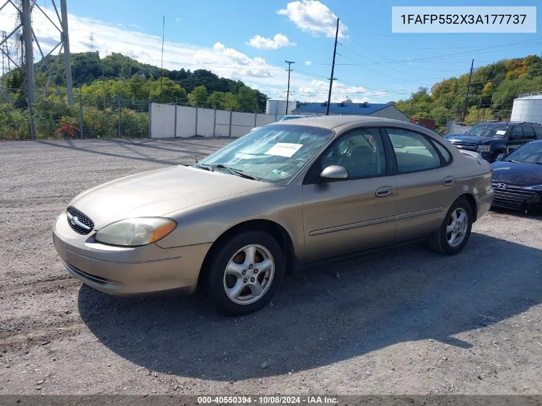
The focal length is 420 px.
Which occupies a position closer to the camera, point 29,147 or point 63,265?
point 63,265

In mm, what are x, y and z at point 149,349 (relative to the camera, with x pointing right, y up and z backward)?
(-870, -1048, -2967)

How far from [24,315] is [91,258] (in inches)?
33.6

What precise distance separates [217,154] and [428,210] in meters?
2.49

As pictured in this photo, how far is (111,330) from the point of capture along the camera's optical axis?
319cm

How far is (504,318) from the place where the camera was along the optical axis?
3.69m

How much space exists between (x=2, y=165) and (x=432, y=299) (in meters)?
10.9

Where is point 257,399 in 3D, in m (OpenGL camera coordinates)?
(-0.08, -1.17, -2.48)

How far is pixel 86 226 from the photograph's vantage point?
10.7 feet

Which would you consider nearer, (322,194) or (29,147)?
(322,194)

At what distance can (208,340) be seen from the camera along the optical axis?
3100 mm

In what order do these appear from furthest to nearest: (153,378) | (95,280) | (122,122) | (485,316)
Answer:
(122,122) → (485,316) → (95,280) → (153,378)

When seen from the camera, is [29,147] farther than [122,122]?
No

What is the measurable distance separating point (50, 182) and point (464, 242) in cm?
791

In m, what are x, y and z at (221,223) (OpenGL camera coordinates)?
(-0.38, -0.16, -3.18)

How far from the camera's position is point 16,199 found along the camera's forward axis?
7012mm

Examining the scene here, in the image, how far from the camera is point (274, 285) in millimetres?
3590

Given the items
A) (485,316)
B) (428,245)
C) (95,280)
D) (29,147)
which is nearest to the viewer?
(95,280)

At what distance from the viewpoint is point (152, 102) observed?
23656mm

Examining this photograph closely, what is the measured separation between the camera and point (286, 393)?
2543 millimetres

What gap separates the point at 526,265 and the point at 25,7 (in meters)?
27.7

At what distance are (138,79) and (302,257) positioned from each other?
78674mm

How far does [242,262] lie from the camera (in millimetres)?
3432
